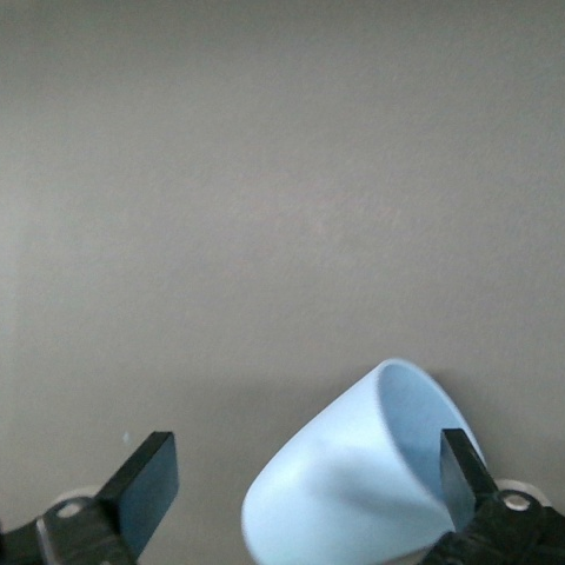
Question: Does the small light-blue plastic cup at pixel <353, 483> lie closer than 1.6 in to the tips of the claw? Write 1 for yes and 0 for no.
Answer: 1

